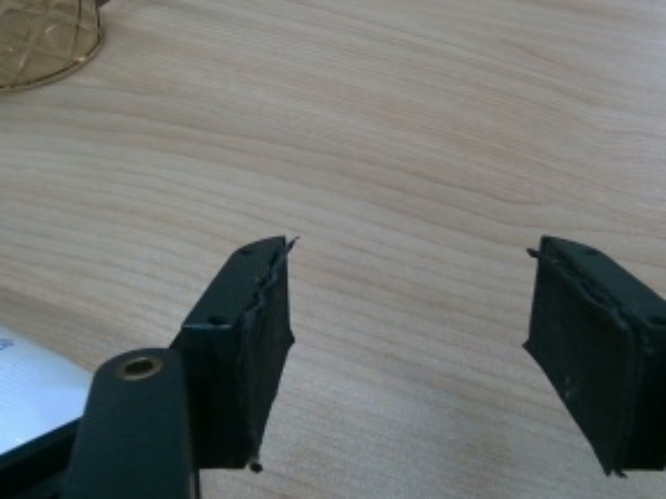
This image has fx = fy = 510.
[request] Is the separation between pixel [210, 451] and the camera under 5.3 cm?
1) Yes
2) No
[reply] 2
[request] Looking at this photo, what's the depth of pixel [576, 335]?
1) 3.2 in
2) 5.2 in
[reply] 1
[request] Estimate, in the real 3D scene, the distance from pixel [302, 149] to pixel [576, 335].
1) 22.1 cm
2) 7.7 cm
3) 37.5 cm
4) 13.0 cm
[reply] 4
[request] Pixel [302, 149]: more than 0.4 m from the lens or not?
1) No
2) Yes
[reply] 1
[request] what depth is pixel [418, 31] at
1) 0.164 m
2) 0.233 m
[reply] 2
